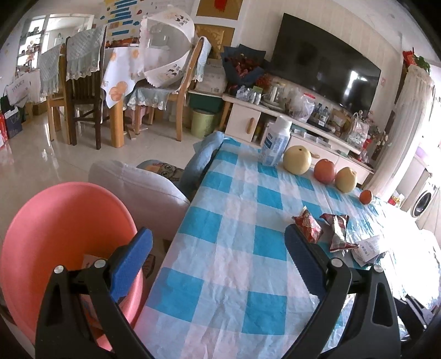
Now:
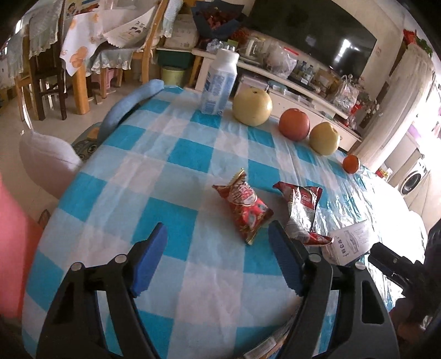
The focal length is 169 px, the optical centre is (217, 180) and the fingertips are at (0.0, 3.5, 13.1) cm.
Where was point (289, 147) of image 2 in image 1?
[323, 189]
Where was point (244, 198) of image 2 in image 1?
[311, 223]
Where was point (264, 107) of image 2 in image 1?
[306, 161]
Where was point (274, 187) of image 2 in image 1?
[320, 217]
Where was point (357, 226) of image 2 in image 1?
[373, 239]
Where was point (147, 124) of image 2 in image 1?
[230, 173]
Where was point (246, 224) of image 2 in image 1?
[313, 238]
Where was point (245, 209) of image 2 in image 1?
[312, 229]
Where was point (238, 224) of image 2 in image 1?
[308, 239]
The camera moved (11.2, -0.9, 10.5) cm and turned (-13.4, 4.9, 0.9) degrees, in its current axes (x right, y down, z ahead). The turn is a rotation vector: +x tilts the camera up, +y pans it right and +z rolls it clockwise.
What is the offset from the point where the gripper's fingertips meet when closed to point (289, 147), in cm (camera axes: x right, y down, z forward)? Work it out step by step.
Same point in image 1: (323, 189)
Lens distortion: too large to triangulate
Depth by eye ≈ 32.6 cm
Right of the camera ≈ 15.0 cm
Down from the camera ≈ -6.9 cm
Offset = (right, down, depth) − fingertips = (15.0, -6.9, 32.6) − (0.0, 3.5, 13.1) = (15.0, -10.4, 19.5) cm
Between the fingers? no
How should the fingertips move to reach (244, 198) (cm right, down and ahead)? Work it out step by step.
Same point in image 1: (311, 223)
Lens distortion: too large to triangulate
Depth by eye ≈ 17.1 cm
Right of the camera = (x − centre x) × depth / focal length = (244 − 217) × 17.1 / 169 = 2.7 cm
Down from the camera = (y − centre y) × depth / focal length = (198 − 180) × 17.1 / 169 = 1.8 cm
Offset = (right, down, depth) − fingertips = (2.7, 1.8, 17.1) − (0.0, 3.5, 13.1) = (2.7, -1.7, 4.0) cm
Between the fingers? no
